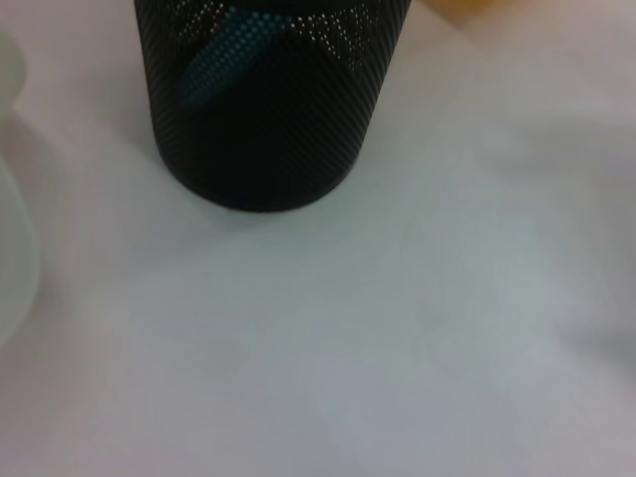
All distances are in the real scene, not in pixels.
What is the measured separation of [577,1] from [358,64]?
170 millimetres

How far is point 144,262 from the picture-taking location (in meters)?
0.224

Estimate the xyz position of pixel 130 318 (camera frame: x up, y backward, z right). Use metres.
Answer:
(-0.026, -0.215, -0.060)

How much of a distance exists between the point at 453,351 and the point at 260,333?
6.4 cm

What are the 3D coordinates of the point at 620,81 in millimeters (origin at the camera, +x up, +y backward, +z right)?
(66, -287, 128)

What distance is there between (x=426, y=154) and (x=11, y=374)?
163 millimetres

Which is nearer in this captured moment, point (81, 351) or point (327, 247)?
point (81, 351)

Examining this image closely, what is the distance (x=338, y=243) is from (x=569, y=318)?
84mm

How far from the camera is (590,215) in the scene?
25.6 centimetres

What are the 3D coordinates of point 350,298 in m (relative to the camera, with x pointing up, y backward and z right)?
(-0.020, -0.228, 0.011)

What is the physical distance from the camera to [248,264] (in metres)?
0.228

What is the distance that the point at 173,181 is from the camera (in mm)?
238

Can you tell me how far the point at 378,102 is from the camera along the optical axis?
266mm

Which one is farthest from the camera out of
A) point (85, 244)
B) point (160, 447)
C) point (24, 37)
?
point (24, 37)

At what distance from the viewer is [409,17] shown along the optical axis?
0.943 feet

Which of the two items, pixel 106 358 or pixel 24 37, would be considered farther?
pixel 24 37

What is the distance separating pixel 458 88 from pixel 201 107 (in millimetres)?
122

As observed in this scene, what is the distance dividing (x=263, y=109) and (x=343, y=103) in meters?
0.025

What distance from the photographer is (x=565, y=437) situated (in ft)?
0.713

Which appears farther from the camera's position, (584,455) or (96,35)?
(96,35)

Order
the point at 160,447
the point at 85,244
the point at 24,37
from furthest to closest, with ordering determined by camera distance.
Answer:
the point at 24,37, the point at 85,244, the point at 160,447

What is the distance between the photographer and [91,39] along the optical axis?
0.260 metres

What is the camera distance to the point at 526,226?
250mm
